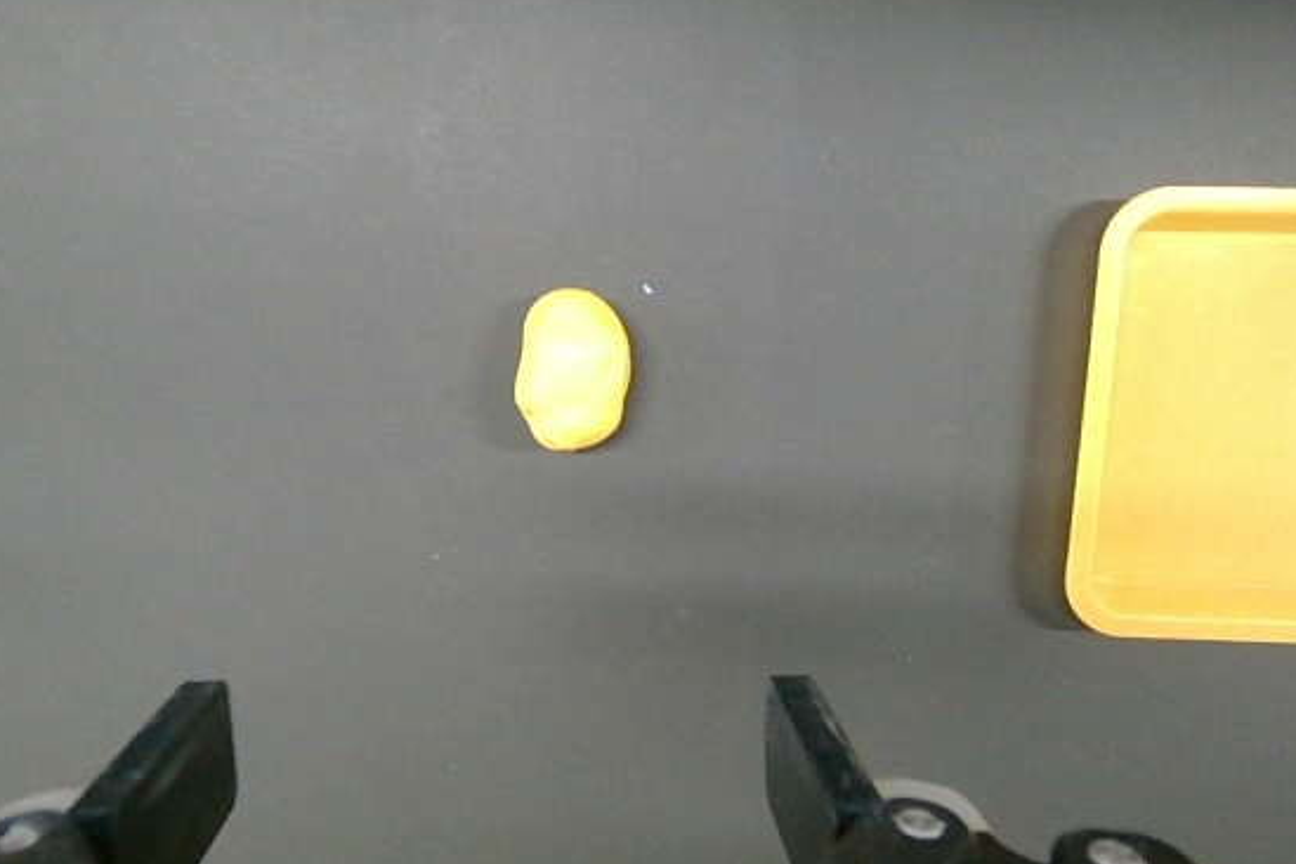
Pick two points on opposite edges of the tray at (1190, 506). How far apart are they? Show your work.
Physical size ≈ 25.9 cm
Edges: (1187, 190), (1187, 636)
Size in the image = 636 - 190 = 446 px
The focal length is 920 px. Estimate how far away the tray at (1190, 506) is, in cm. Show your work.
Distance = focal length · physical size / size in the image = 920 · 25.9 / 446 = 53.4 cm
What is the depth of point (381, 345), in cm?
56.7
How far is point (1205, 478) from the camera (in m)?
0.546
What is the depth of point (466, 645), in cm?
59.3
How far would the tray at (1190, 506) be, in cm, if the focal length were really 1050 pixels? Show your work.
Distance = focal length · physical size / size in the image = 1050 · 25.9 / 446 = 61.0 cm
